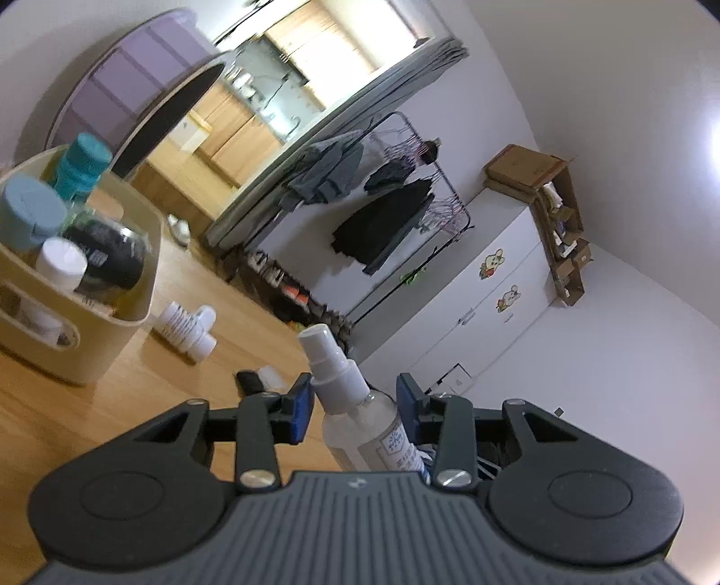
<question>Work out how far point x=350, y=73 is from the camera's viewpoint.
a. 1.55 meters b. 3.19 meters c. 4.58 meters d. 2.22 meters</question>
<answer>b</answer>
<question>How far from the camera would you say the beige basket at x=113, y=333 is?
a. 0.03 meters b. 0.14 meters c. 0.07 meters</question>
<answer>b</answer>
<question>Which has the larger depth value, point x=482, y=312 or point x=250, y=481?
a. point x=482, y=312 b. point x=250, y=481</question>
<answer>a</answer>
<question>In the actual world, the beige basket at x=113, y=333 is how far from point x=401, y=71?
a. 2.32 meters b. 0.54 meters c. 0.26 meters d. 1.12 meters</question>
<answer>a</answer>
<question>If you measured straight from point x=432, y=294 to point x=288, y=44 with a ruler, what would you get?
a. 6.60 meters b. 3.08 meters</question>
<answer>b</answer>
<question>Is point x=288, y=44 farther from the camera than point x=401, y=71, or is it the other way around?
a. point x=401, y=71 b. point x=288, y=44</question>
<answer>b</answer>
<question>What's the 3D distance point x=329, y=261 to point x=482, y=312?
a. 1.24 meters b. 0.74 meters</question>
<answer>a</answer>
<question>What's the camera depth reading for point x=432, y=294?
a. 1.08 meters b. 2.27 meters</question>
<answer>b</answer>
